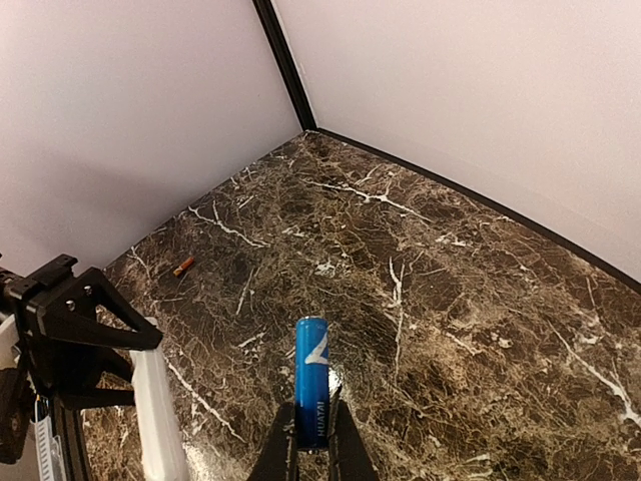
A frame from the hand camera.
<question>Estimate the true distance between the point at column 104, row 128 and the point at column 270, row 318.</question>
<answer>About 53 cm.</answer>
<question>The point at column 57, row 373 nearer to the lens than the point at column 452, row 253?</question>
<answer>Yes.</answer>
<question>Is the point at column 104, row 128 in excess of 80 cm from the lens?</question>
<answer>No.</answer>
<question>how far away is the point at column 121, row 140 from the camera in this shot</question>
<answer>About 64 cm.</answer>
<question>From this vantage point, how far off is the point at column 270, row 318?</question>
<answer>About 45 cm.</answer>
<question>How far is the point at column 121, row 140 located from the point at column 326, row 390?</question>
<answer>About 73 cm.</answer>
